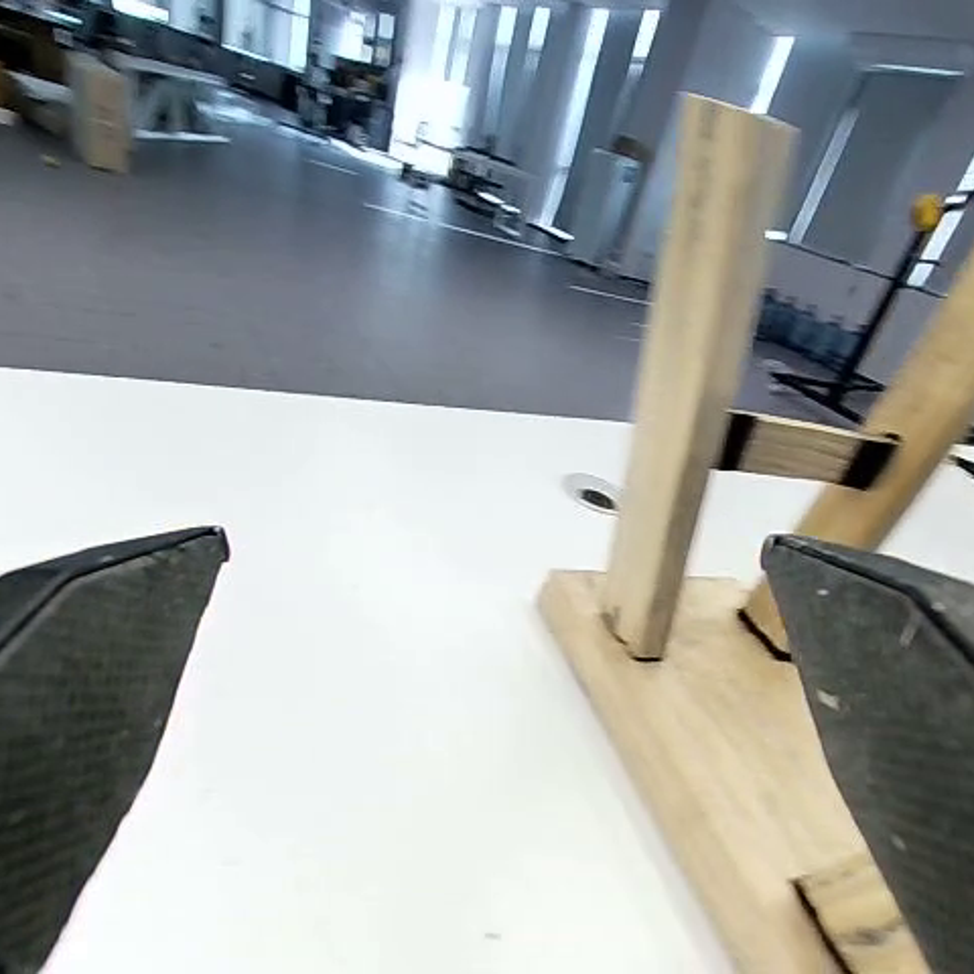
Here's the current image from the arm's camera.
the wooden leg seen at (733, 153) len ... 8 inches
